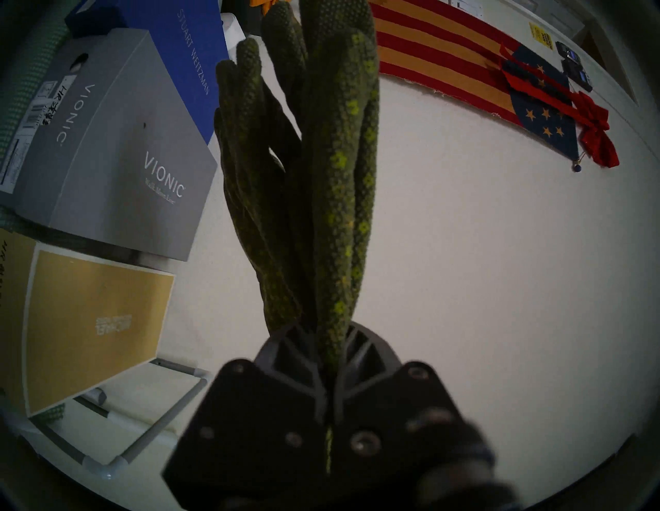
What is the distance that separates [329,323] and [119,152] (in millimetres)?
238

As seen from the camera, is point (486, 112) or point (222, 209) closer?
point (222, 209)

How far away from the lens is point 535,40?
586 mm

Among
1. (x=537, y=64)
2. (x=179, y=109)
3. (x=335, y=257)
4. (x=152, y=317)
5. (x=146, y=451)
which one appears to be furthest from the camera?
(x=537, y=64)

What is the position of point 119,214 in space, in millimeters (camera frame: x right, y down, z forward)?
(-198, -34, 215)

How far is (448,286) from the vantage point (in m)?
0.494

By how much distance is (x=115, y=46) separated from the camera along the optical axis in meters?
0.149

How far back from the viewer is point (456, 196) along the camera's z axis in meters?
0.512

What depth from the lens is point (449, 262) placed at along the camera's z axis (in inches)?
19.61

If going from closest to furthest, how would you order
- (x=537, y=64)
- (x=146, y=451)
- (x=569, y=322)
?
1. (x=146, y=451)
2. (x=569, y=322)
3. (x=537, y=64)

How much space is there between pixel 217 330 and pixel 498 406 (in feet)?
2.024

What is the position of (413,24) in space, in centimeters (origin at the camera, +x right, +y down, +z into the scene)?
(22.3, -58.0, 54.2)

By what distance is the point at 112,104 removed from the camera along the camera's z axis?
0.529 feet

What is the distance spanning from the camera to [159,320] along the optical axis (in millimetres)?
382

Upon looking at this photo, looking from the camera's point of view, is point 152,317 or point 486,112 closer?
point 152,317

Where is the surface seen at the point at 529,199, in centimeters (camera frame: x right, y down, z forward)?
(47.4, -11.8, 52.6)

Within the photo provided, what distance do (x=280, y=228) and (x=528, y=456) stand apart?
0.844 metres

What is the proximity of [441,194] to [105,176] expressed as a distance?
21.31 inches

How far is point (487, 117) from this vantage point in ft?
1.765

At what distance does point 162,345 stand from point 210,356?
96 mm

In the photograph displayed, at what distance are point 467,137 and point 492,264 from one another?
0.948 feet

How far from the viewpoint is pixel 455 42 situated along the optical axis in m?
0.543

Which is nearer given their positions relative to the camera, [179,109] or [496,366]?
[179,109]
